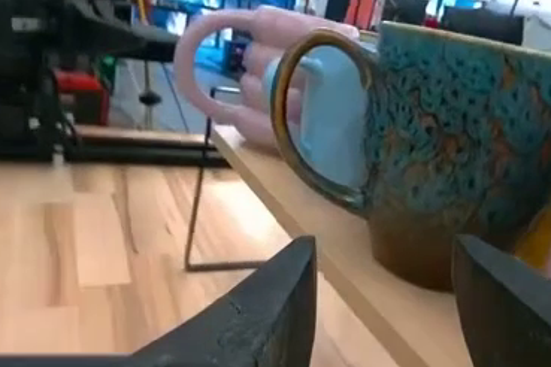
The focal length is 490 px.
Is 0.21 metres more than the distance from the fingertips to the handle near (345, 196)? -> Yep.
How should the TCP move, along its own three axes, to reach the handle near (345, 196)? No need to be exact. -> 0.01 metres left, then 0.04 metres down, then 0.13 metres forward.
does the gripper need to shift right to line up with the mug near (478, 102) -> Yep.
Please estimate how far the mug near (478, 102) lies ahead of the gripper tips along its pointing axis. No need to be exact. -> 0.10 metres.
